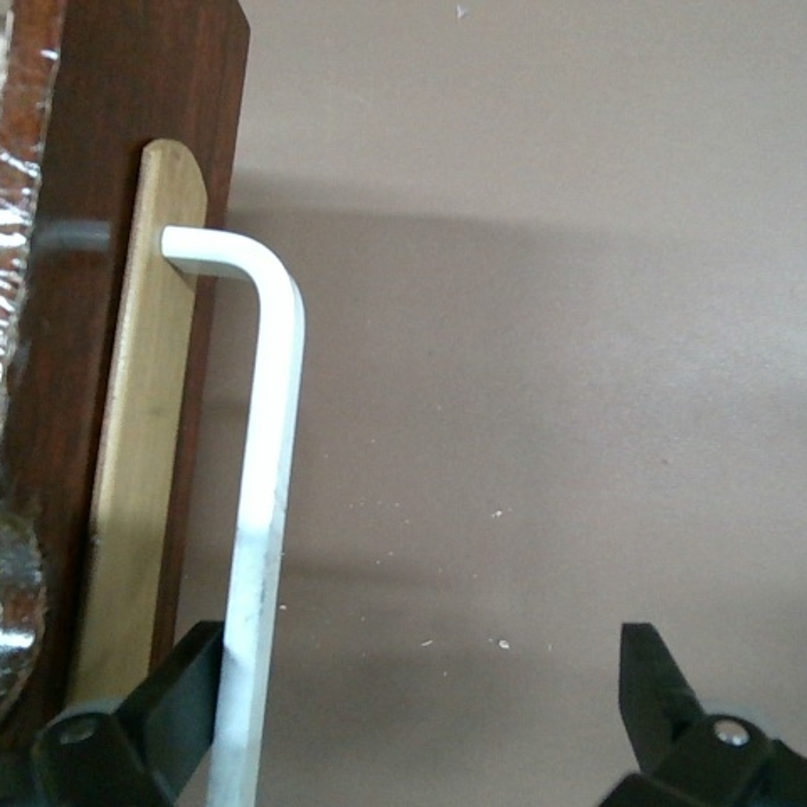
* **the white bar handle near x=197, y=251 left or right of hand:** left
